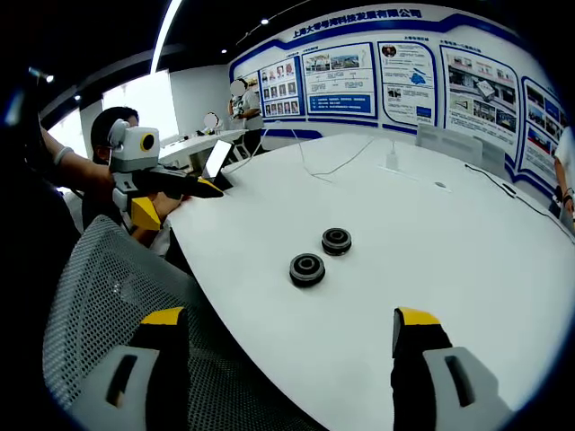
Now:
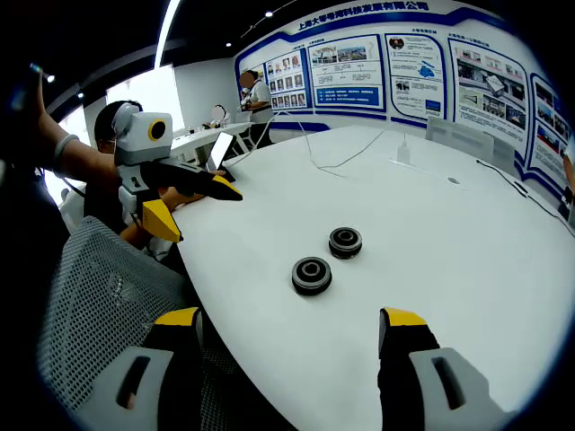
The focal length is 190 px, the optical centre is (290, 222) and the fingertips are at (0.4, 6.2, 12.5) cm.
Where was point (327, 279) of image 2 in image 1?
[321, 273]
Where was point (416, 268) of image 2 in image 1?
[403, 264]
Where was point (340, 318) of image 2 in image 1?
[334, 307]
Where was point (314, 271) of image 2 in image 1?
[310, 265]
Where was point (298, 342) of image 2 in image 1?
[297, 328]
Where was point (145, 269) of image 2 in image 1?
[152, 265]
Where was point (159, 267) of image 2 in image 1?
[164, 263]
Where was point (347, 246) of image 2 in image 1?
[338, 244]
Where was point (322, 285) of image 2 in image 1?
[316, 277]
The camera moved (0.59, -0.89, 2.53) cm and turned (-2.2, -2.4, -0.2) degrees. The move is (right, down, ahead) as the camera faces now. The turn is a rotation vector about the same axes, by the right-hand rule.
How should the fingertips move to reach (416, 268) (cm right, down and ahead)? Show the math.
Same point in image 1: (403, 264)
Lens distortion: too large to triangulate
Depth by eye ≈ 19.4 cm
Right of the camera ≈ 15.6 cm
Down from the camera ≈ 5.8 cm
Offset = (right, down, depth) - fingertips = (15.6, 5.8, 19.4) - (0.4, 6.2, 12.5) = (15.2, -0.4, 6.9) cm
Would closing now pinch that exact spot? no
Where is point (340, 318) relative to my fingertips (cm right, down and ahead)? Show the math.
Same point in image 1: (334, 307)
Lens distortion: too large to triangulate
Depth by eye ≈ 16.5 cm
Right of the camera ≈ 4.8 cm
Down from the camera ≈ 9.4 cm
Offset = (right, down, depth) - fingertips = (4.8, 9.4, 16.5) - (0.4, 6.2, 12.5) = (4.4, 3.2, 4.0) cm
Would closing now pinch that exact spot? no
